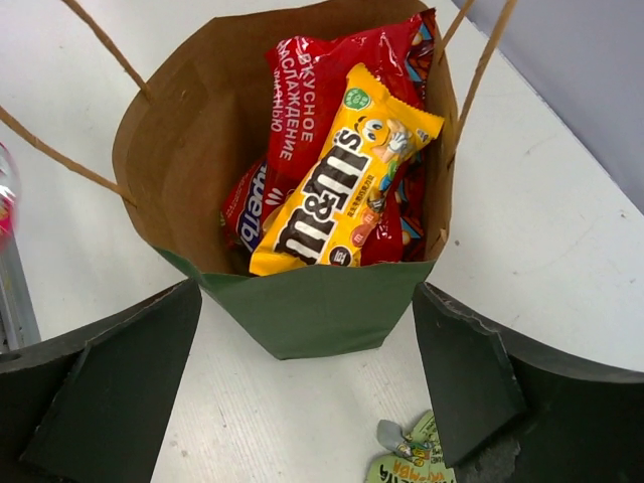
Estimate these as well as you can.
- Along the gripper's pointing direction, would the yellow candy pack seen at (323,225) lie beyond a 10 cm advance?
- No
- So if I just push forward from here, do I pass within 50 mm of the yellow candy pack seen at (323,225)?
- Yes
